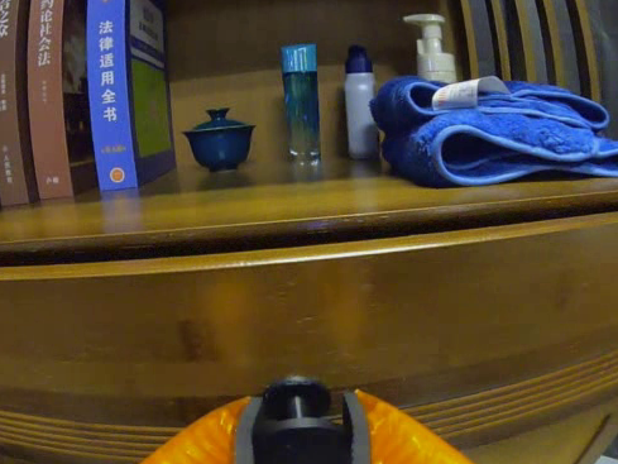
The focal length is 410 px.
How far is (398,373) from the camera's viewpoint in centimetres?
14.8

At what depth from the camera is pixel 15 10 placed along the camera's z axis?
25.3cm

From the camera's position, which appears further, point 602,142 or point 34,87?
point 34,87

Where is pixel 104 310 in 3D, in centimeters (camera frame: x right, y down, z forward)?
(-7.1, 3.1, 13.0)

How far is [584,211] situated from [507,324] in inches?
3.56

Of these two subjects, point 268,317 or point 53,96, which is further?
point 53,96

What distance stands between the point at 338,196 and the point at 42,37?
32.4 cm

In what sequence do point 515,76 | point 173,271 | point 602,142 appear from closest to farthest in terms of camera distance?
point 173,271
point 602,142
point 515,76

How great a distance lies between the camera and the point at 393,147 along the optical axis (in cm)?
29.5

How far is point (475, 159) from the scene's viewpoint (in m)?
0.23

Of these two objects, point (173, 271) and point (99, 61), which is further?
point (99, 61)

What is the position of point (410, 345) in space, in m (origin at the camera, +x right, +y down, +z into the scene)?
(0.038, 0.049, 0.146)

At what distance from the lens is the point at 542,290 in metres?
0.15

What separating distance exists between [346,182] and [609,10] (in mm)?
867

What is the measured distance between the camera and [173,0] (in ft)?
1.44

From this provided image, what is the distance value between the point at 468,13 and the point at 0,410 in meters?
0.65

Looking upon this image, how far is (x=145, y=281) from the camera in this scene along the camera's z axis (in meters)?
0.13

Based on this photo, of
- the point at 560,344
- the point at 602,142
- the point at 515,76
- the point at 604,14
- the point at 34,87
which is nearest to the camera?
the point at 560,344

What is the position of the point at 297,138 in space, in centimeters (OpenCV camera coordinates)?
(-1.2, -11.2, 42.2)

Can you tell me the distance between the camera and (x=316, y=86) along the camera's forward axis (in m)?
0.40

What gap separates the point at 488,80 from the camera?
22.7 cm

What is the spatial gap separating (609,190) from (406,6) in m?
0.43

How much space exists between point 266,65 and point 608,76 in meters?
0.73
